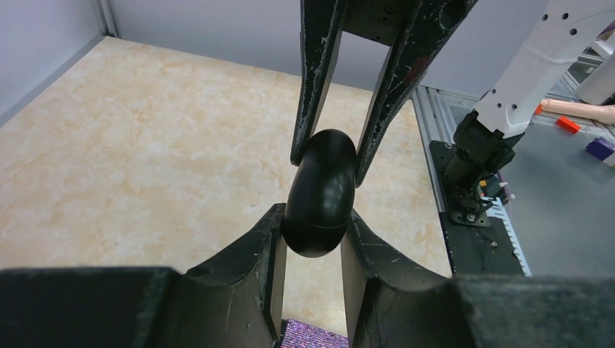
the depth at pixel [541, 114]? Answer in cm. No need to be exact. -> I'd estimate 80cm.
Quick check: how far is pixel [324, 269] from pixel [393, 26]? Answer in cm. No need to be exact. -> That's roughly 34cm.
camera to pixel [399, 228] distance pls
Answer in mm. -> It's roughly 492mm from the lens.
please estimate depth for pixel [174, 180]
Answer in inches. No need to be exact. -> That's 18in.
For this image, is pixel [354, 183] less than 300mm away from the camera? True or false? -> true
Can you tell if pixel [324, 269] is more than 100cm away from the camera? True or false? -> false
